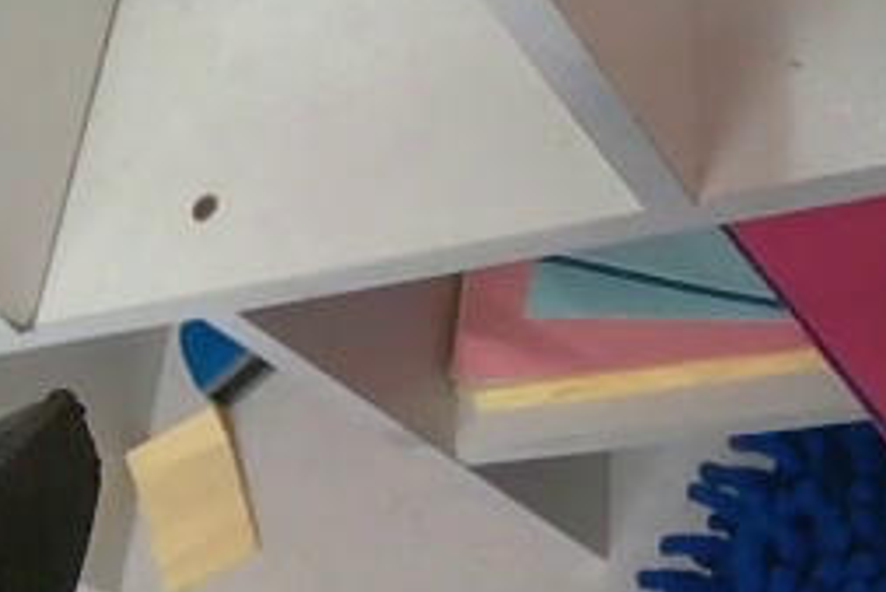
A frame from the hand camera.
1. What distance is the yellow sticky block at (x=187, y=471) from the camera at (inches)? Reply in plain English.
The distance between the lens and the yellow sticky block at (x=187, y=471) is 25.4 in.
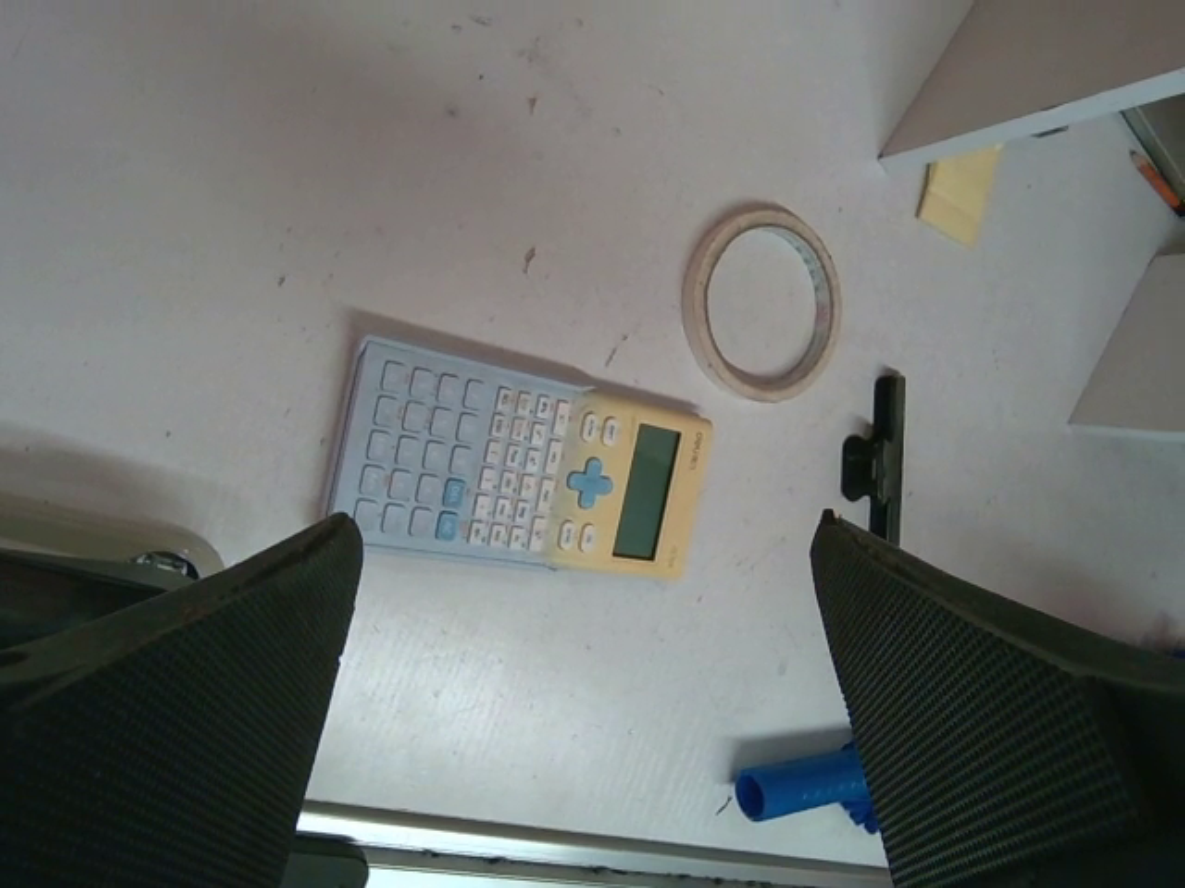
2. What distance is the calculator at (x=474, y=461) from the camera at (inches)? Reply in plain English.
The distance between the lens and the calculator at (x=474, y=461) is 11.2 in.
